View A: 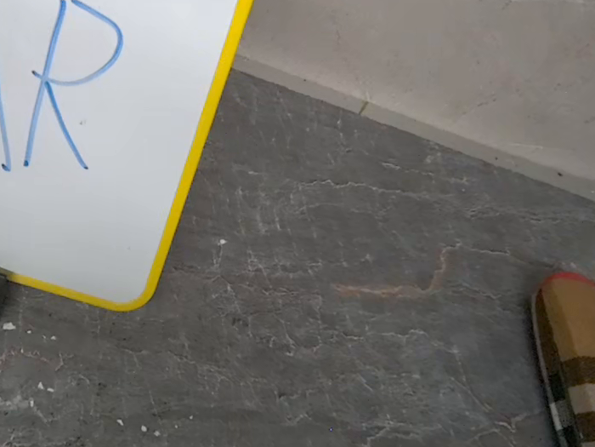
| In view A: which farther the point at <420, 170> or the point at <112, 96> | point at <420, 170> |
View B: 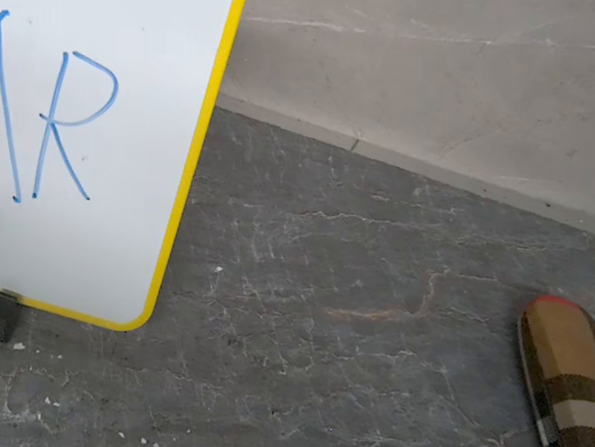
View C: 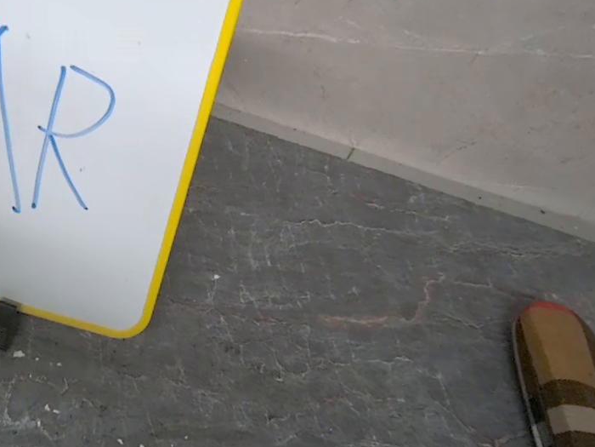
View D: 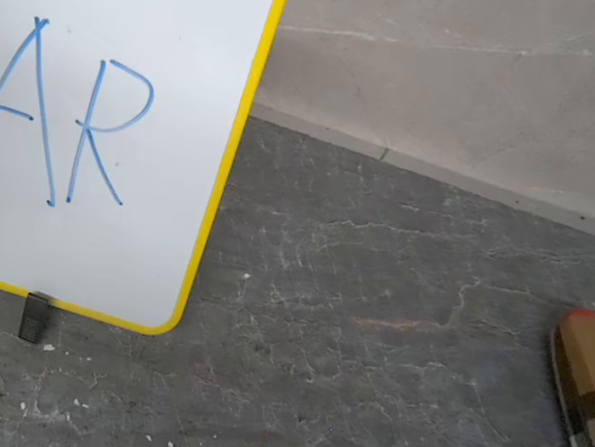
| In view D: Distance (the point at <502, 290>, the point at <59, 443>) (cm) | 36.0 |
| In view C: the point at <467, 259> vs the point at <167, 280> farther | point at <467, 259> |
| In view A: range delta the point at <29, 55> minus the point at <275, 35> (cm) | -26.8 |
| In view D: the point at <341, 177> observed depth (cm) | 51.4 |
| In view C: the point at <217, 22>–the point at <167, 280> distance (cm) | 18.6 |
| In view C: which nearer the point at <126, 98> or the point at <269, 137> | point at <126, 98> |
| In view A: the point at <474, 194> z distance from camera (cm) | 51.7 |
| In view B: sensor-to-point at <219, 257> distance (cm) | 41.7 |
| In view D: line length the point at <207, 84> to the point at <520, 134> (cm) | 36.7 |
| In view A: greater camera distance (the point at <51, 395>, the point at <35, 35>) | point at <51, 395> |
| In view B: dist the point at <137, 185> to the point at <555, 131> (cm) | 41.1 |
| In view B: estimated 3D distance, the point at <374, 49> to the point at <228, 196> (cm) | 17.2 |
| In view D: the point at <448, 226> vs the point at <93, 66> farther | point at <448, 226> |
